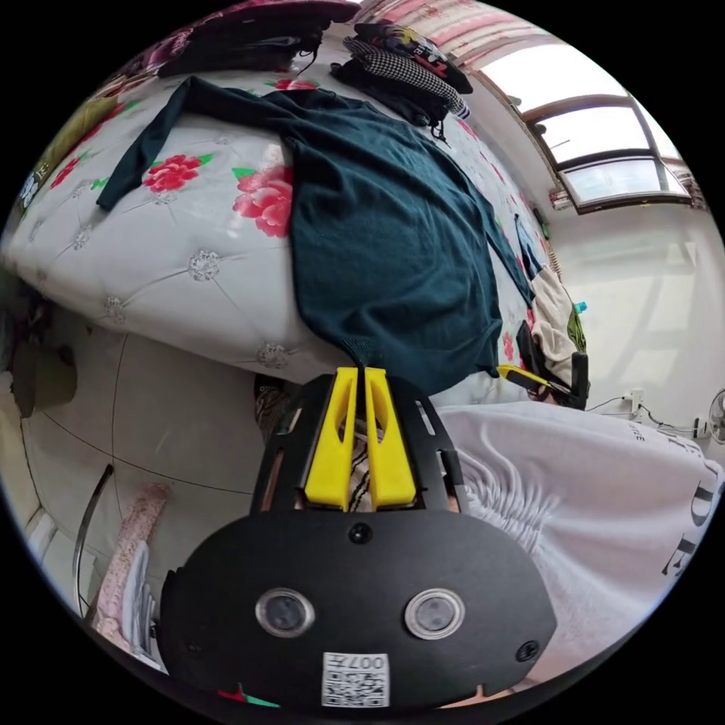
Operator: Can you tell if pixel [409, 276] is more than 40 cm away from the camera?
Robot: no
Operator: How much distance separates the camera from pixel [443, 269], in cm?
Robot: 37.4 cm from the camera.
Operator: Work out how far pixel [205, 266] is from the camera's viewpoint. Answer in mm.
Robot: Estimated at 187 mm.
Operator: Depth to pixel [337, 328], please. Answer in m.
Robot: The camera is 0.260 m from pixel [337, 328].
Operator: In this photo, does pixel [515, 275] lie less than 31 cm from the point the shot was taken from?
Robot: no
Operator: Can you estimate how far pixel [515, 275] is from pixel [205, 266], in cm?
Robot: That's roughly 102.1 cm.
